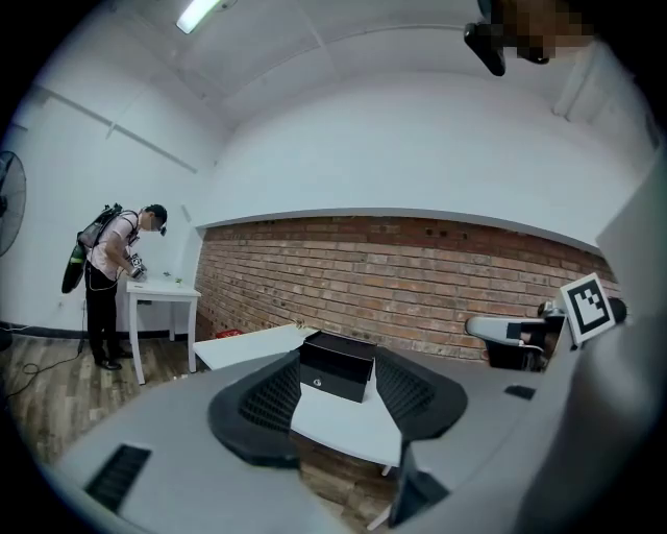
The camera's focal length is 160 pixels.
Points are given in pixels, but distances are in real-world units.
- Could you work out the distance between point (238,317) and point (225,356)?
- 86.7 cm.
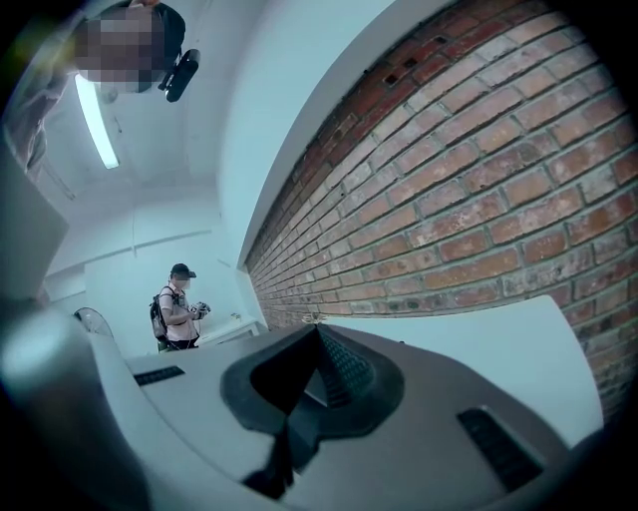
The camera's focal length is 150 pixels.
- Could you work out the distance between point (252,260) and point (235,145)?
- 118.2 cm.
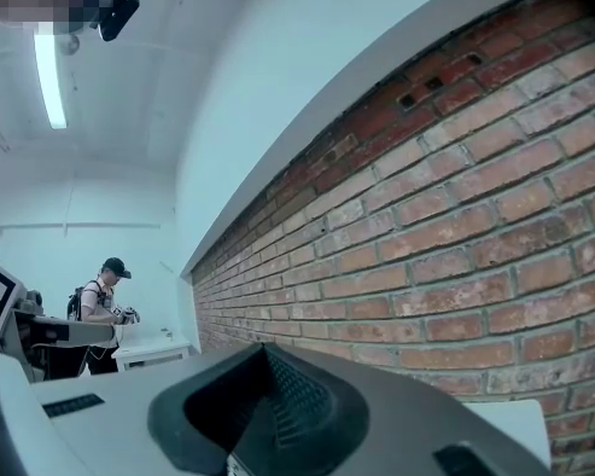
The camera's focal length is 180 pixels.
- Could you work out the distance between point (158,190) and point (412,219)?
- 286.0 cm.
